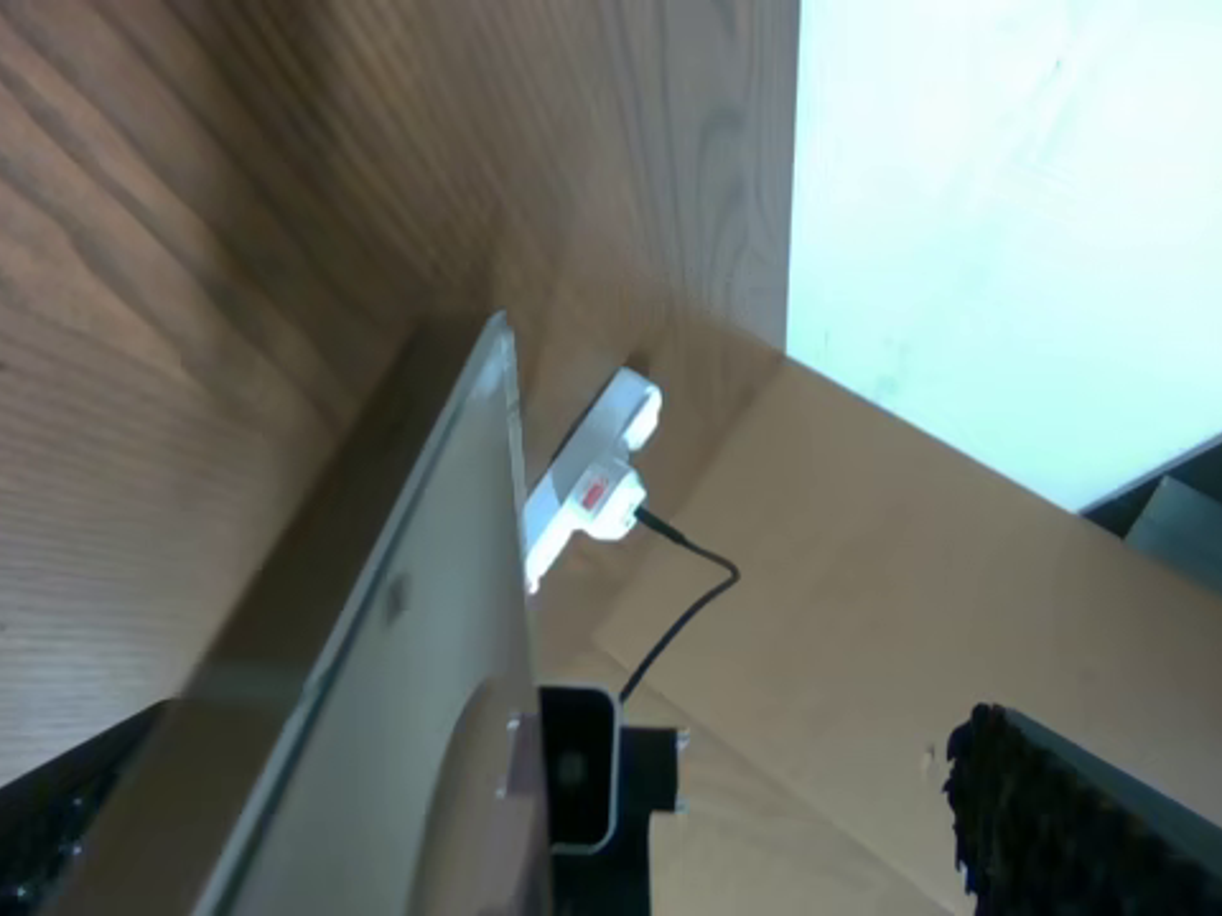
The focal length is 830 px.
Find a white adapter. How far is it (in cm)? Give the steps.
Location: (584, 497)
Opposite edges: (552, 461), (633, 515)
Apparent span = sqrt((633 - 552)^2 + (515 - 461)^2) = 97 px
Real span: about 6.3 cm
Distance from the camera = focal length * real span / apparent span = 830 * 6.3 / 97 = 53.9 cm
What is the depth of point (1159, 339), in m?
0.543
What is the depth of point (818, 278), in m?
0.770
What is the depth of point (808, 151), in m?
0.602
